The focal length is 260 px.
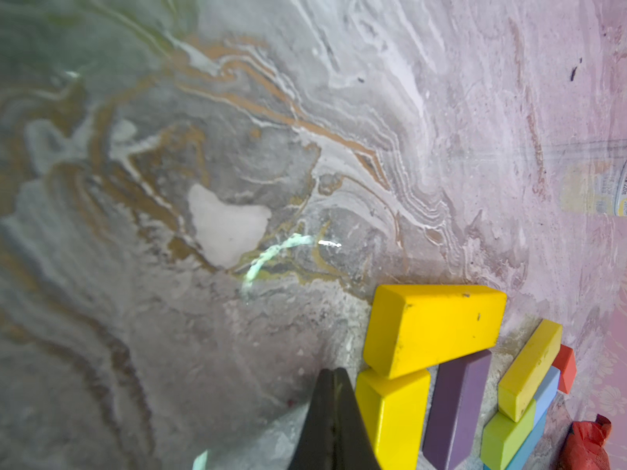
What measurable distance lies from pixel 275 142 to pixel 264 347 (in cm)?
5.7

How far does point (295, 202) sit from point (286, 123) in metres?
0.021

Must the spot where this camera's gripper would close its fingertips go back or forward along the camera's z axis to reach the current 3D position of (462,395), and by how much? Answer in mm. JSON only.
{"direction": "forward", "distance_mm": 35}

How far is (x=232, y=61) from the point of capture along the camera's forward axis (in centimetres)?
6.4

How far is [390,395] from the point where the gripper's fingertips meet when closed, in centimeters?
2.3

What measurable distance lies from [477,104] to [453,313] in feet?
0.303

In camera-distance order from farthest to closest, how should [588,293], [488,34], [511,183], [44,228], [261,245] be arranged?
[588,293], [511,183], [488,34], [261,245], [44,228]

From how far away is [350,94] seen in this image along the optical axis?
0.271ft

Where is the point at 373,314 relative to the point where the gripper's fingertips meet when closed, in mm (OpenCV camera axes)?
(16, -20, 7)

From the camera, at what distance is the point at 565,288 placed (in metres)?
0.256

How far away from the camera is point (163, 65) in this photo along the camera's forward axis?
0.058 metres

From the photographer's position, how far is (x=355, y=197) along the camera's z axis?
91 millimetres

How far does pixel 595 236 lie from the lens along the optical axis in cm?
29.2

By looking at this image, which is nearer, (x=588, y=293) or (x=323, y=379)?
(x=323, y=379)

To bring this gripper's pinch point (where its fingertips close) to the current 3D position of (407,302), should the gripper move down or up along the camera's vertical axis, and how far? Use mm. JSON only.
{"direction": "up", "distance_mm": 27}

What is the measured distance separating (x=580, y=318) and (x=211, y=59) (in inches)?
18.54

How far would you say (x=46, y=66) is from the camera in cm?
5.0

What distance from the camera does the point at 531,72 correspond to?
0.468 feet

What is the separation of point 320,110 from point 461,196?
0.087 m

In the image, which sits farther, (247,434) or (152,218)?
(247,434)

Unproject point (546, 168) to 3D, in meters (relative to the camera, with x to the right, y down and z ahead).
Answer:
(0.169, -0.045, 0.177)

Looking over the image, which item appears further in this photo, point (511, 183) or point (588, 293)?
point (588, 293)

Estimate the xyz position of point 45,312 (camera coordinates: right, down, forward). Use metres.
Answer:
(-0.052, 0.014, 0.056)

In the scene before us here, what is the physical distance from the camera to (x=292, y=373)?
0.090m

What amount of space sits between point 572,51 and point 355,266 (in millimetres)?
221

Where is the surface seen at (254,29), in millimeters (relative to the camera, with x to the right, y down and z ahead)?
(-14, -47, 65)

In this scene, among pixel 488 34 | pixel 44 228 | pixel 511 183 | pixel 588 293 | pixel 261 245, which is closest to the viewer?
pixel 44 228
